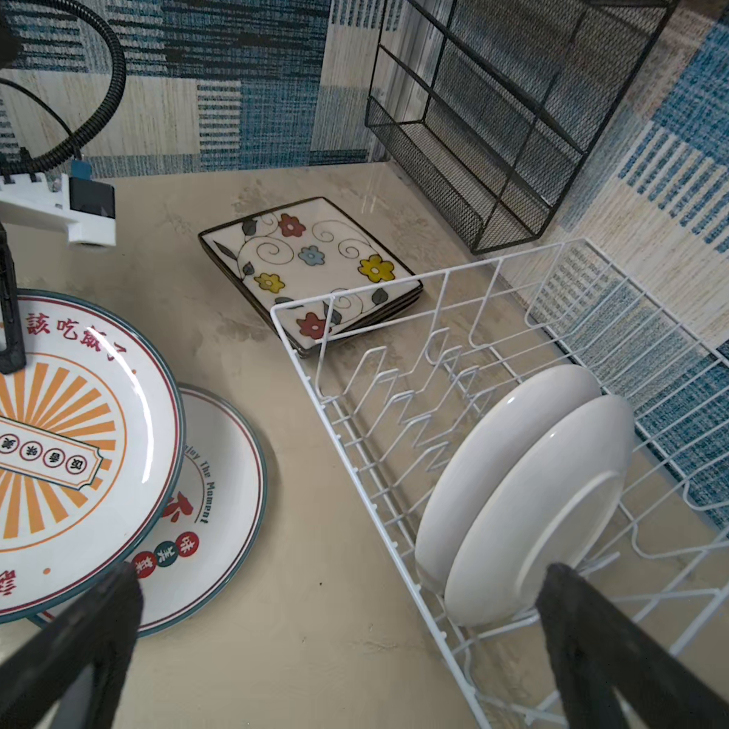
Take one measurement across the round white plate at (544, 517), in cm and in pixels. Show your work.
Physical span ≈ 18.3 cm
Opposite edges: (463, 625), (629, 404)
Apparent span = √((629 - 463)² + (625 - 404)²) = 276 px
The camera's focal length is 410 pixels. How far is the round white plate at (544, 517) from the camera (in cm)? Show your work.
Distance from the camera = focal length × physical span / apparent span = 410 × 18.3 / 276 = 27.2 cm
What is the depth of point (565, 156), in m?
0.520
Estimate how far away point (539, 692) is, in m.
0.331
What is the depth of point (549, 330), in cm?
60.0
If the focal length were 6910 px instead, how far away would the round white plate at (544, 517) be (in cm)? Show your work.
Distance from the camera = focal length × physical span / apparent span = 6910 × 18.3 / 276 = 458.2 cm
